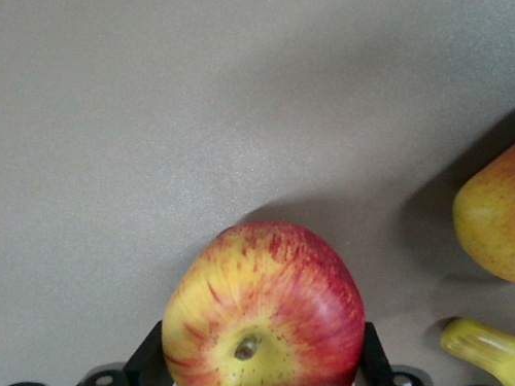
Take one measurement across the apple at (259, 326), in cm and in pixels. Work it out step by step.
Real size: about 6.5 cm
Opposite edges: (181, 280), (353, 381)
Apparent size = sqrt((353 - 181)^2 + (381 - 280)^2) = 199 px
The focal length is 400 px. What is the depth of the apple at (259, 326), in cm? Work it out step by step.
Distance from the camera = focal length * real size / apparent size = 400 * 6.5 / 199 = 13.1 cm
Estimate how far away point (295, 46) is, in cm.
16.6
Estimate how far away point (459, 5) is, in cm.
15.9
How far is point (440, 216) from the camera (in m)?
0.173
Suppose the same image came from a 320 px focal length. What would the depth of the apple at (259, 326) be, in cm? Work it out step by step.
Distance from the camera = focal length * real size / apparent size = 320 * 6.5 / 199 = 10.5 cm
